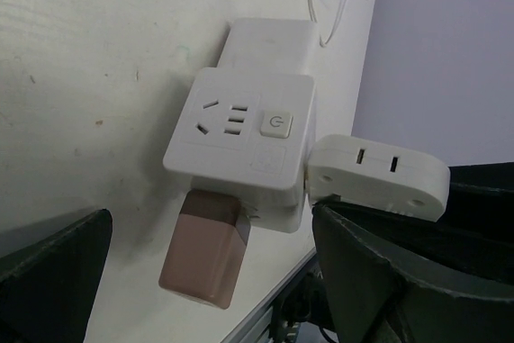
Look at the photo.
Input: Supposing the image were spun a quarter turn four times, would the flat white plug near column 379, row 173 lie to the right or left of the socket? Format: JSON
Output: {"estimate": "right"}
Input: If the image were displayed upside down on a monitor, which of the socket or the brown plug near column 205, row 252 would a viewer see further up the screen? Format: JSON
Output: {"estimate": "the brown plug"}
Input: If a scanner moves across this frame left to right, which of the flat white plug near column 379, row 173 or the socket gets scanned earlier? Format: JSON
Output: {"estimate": "the socket"}
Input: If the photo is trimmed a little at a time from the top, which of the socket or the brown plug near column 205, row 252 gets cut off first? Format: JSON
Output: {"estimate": "the socket"}
